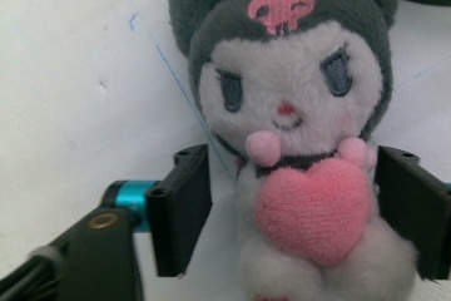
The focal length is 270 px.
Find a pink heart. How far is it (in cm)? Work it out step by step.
Position in the image: (312, 210)
Opposite edges: (264, 185), (364, 224)
Span in pixels = √((364 − 264)² + (224 − 185)²) = 107 px
Actual span ≈ 2.6 cm
Depth = focal length × actual span / span in pixels = 270 × 2.6 / 107 = 6.6 cm
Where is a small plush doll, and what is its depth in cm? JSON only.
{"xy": [288, 57], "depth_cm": 6.8}
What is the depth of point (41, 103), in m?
0.133
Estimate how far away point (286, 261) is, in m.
0.065
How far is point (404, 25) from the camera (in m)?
0.119
